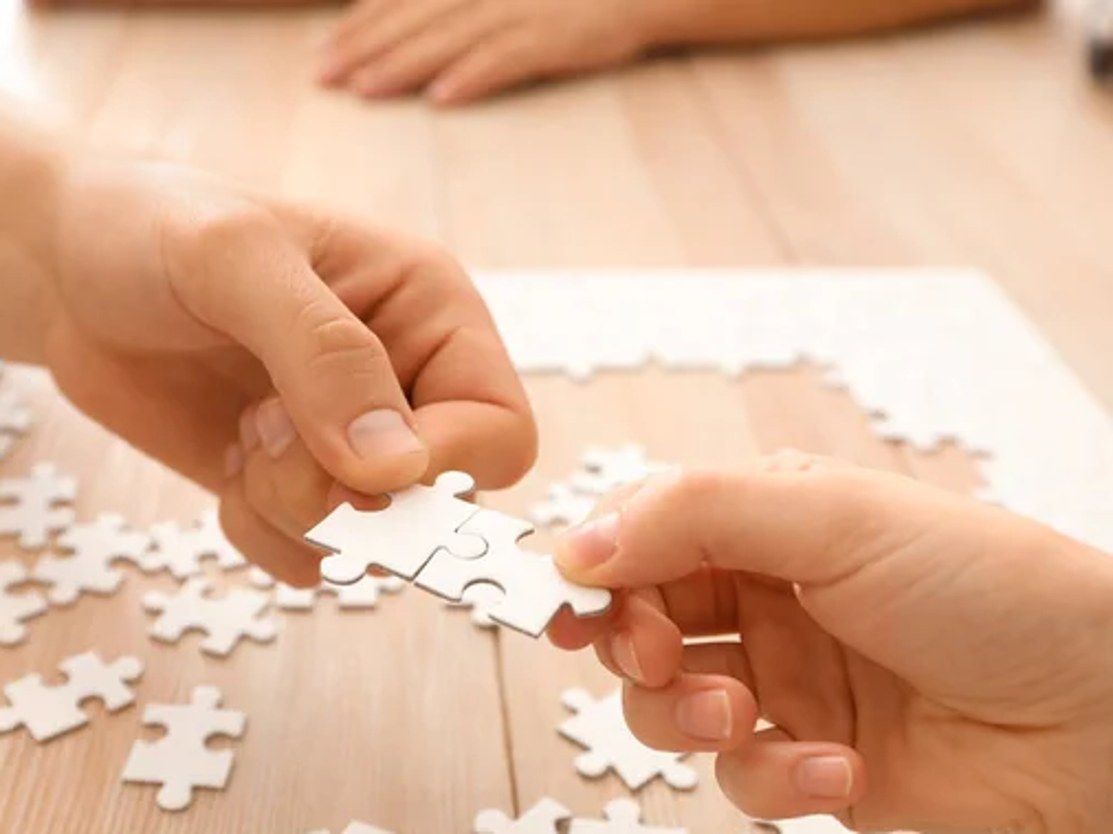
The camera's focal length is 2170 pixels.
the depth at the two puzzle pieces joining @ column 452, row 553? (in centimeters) ~45.0 cm.
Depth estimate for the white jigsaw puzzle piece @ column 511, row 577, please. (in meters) ~0.440 m.
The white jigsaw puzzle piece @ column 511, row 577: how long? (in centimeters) ~3.6 cm.
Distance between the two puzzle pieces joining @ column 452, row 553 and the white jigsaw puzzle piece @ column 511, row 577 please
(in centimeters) ~1.6 cm.
